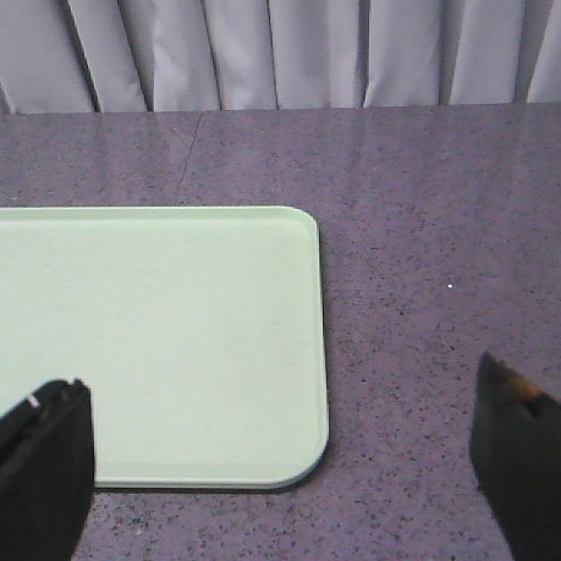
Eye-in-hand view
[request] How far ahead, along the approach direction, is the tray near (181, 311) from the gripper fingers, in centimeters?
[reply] 29.0 centimeters.
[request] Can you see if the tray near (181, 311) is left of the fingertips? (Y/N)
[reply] Y.
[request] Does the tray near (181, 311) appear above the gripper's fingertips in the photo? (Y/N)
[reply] Y.
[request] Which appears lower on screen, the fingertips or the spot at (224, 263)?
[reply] The fingertips.
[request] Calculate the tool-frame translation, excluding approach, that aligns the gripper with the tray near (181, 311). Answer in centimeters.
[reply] 6.6 centimeters left, 11.9 centimeters down.
